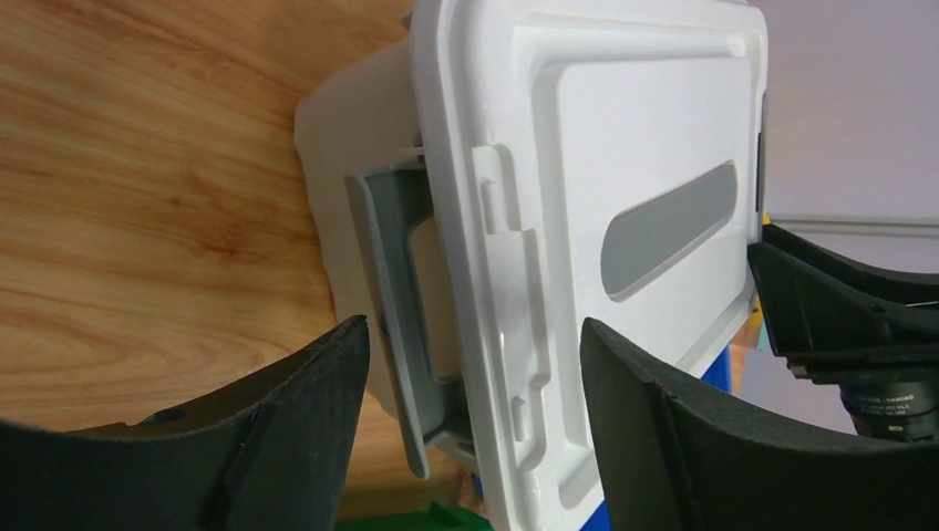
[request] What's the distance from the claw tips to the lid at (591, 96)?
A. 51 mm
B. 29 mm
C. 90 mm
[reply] C. 90 mm
